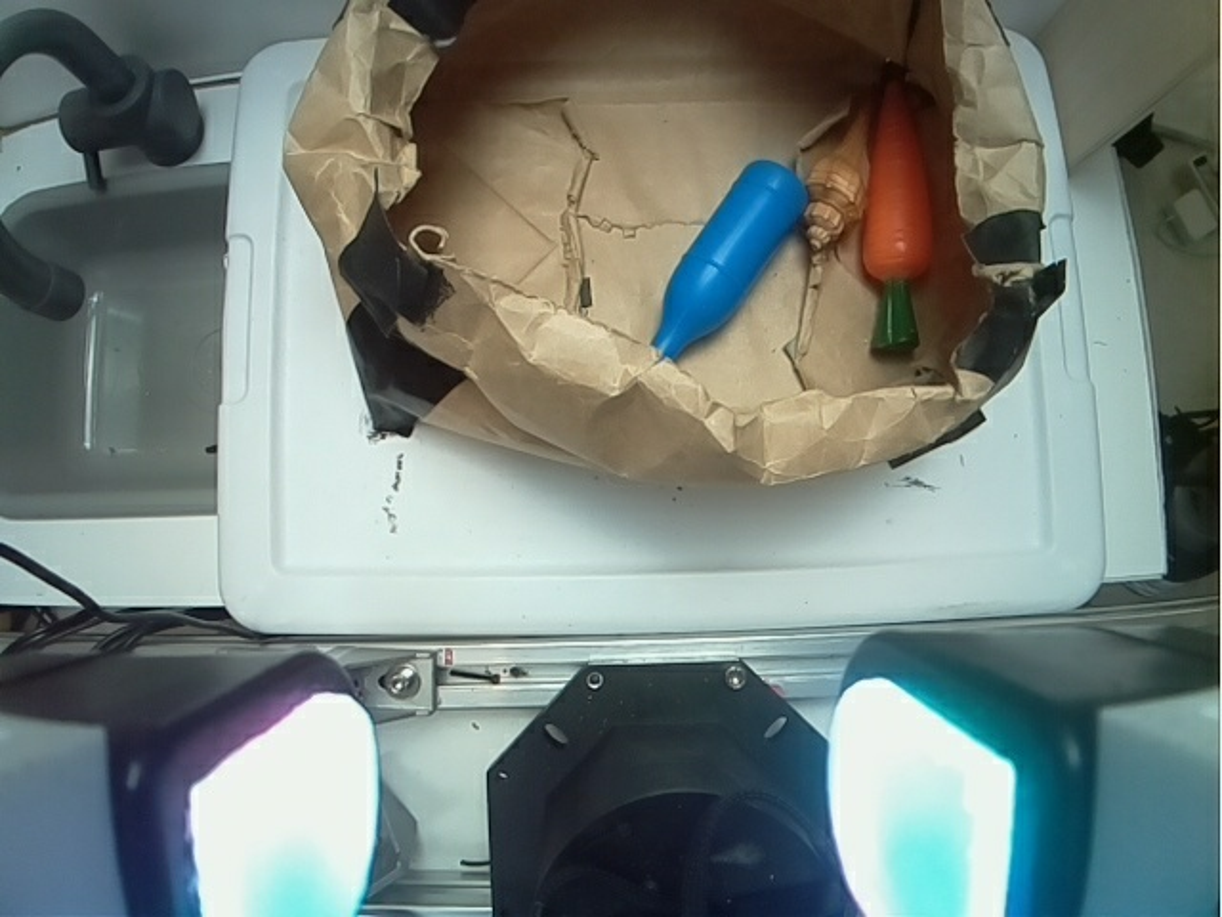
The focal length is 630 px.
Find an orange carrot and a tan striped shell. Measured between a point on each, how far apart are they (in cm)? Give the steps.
Orange carrot: at (898, 191), depth ≈ 27.0 cm
Tan striped shell: at (835, 188), depth ≈ 26.6 cm
Difference in the image plane ≈ 3.1 cm
Depth difference = 27.0 - 26.6 = 0.4 cm
Distance = √(difference in the image plane² + depth difference²) = √(3.1² + 0.4²) = 3.1 cm
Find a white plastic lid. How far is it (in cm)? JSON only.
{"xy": [650, 545], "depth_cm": 27.8}
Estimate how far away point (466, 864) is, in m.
0.267
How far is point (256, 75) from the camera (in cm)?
29.9
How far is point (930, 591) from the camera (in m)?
0.273
